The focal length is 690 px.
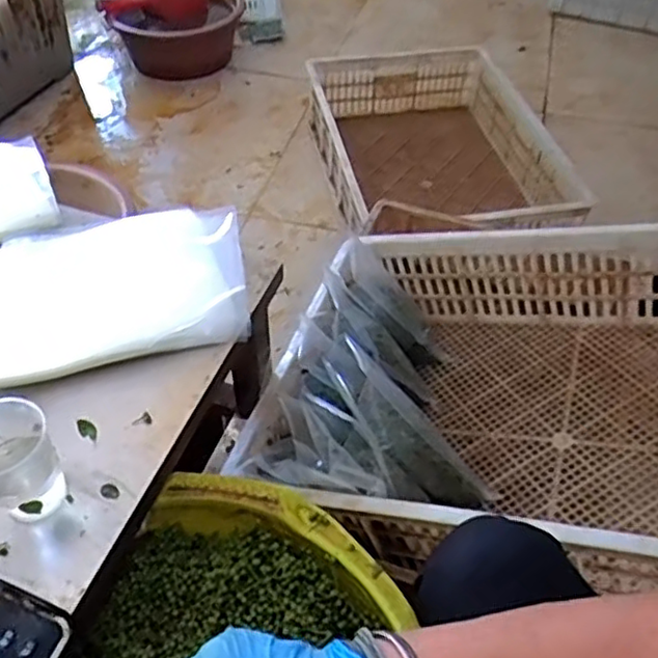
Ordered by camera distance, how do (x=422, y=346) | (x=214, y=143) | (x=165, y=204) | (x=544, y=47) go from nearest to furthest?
(x=422, y=346) → (x=165, y=204) → (x=214, y=143) → (x=544, y=47)

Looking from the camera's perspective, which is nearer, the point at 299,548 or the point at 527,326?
the point at 299,548

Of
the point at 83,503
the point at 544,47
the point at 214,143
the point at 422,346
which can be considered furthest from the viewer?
the point at 544,47

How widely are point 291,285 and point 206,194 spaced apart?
335 mm

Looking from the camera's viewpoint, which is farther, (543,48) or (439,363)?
(543,48)

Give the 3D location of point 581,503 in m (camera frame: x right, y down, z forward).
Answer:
(0.283, 0.196, 0.771)

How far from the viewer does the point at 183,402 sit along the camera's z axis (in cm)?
60.5

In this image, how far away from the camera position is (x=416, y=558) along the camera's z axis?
724mm

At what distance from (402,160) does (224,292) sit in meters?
1.012

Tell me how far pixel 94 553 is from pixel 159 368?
17.7cm

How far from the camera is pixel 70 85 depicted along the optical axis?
1760mm

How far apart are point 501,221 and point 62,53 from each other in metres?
1.212

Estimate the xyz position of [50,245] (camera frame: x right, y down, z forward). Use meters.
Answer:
(-0.290, -0.087, 0.716)

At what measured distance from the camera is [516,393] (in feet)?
3.043

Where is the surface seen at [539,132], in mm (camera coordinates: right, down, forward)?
(421, -394, 1378)

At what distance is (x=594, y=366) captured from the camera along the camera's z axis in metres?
0.916

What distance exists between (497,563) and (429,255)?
544 mm

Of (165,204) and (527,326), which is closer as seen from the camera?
(527,326)

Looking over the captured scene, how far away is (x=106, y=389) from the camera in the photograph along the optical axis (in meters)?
0.623

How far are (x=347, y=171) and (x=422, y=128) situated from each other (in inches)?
16.25

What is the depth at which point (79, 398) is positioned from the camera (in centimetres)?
61.7

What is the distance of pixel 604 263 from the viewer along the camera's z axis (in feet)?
2.893

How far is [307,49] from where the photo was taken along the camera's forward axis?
1.901 m
